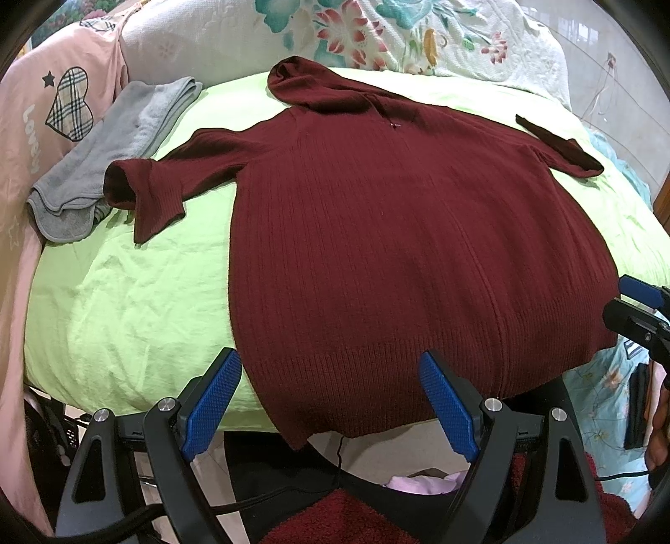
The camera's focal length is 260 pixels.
### Locate the sweater with one point.
(398, 251)

### How far from the camera would you say the spot at (185, 304) is?
171 mm.

### closer one? the spot at (269, 350) / the spot at (338, 103)
The spot at (269, 350).

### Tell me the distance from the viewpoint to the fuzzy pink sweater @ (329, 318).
Can't see any fuzzy pink sweater.

